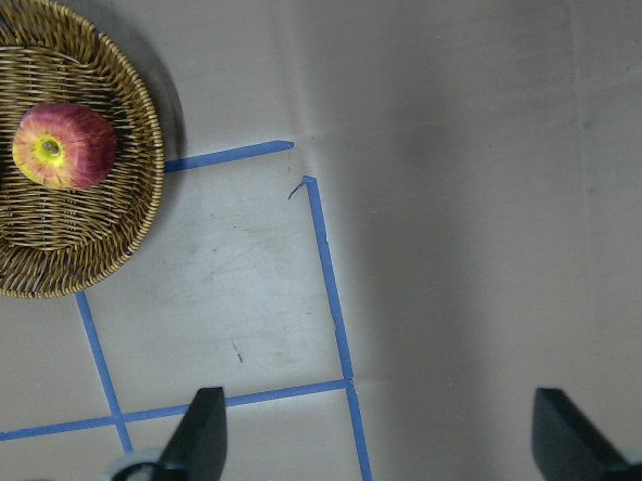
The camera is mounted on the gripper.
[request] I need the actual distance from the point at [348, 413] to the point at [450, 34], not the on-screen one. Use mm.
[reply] Estimated: 359 mm.
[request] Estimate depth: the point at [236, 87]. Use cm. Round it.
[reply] 43 cm or so.
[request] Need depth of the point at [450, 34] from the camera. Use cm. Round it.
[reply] I'd estimate 41 cm.
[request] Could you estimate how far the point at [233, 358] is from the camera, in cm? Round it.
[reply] 49 cm or so.
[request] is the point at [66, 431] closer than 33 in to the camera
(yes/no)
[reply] yes
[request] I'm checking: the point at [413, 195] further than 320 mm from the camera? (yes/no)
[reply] yes
